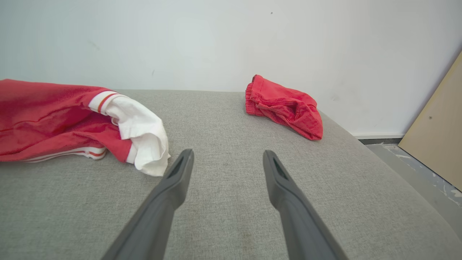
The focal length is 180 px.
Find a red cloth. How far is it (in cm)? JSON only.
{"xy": [276, 102], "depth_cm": 30.9}
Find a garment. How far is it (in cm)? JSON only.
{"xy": [56, 124], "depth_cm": 19.3}
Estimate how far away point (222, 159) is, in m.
0.23
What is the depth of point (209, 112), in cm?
33.6
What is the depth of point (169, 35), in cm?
53.8
